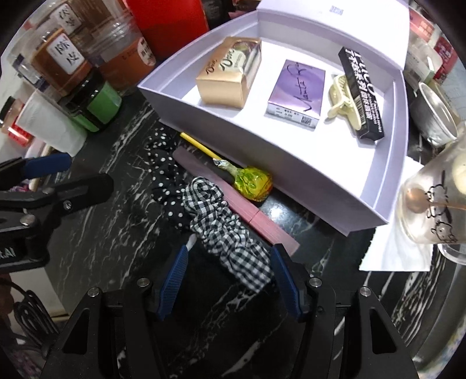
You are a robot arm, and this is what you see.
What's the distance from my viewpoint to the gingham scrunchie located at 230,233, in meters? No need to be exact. About 0.12 meters.
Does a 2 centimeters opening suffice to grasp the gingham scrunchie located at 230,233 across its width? No.
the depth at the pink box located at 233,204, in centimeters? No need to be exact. About 13 centimeters.
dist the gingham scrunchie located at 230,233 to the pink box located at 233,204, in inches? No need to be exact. About 1 inch.
